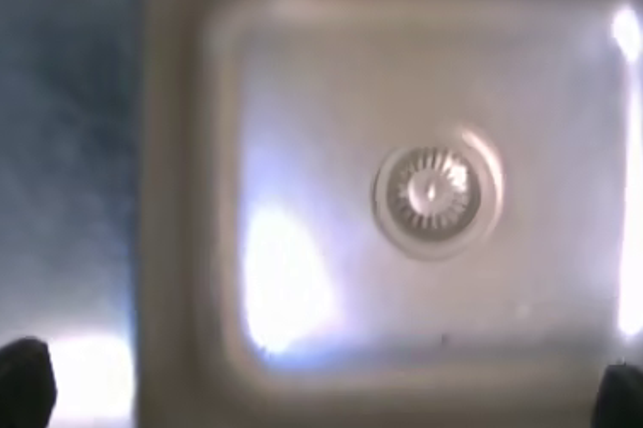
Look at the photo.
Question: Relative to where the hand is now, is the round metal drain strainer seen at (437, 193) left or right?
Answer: right

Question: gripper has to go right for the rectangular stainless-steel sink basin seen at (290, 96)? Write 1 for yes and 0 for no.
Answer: 0

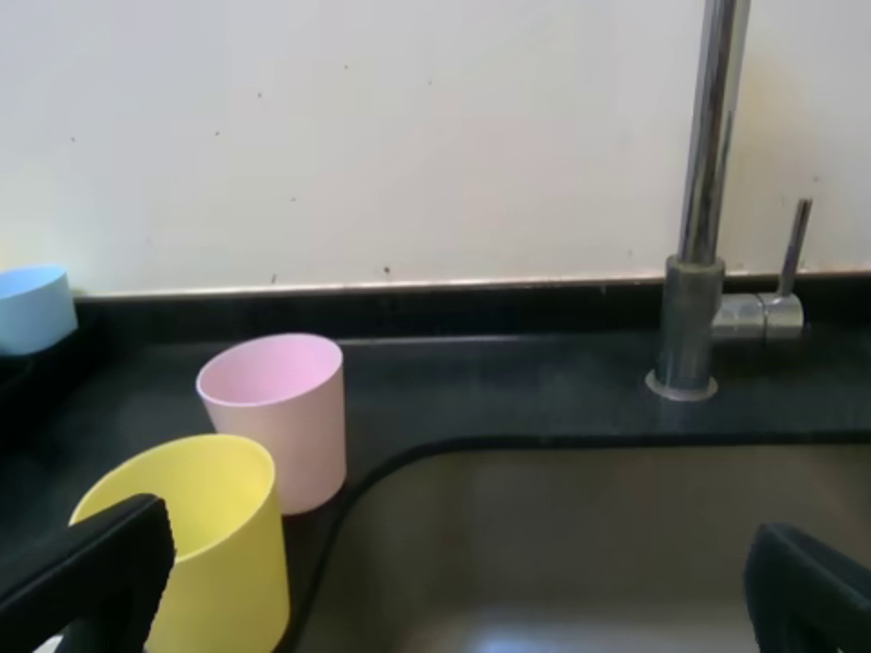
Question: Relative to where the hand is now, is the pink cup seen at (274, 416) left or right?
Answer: left

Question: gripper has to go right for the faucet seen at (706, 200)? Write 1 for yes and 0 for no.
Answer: 1

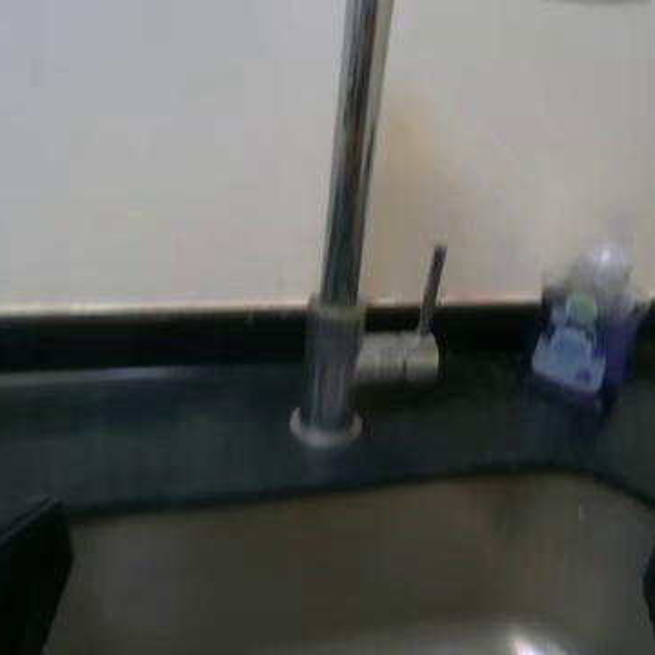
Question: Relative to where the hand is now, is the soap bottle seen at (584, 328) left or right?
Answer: right

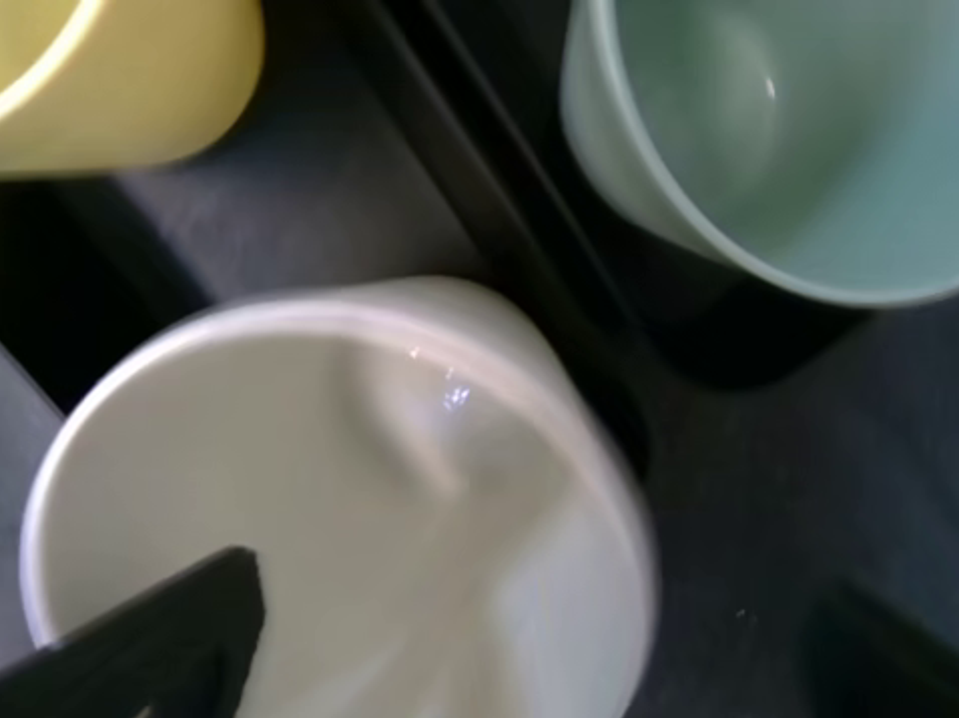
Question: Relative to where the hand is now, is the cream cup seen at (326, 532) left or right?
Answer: left

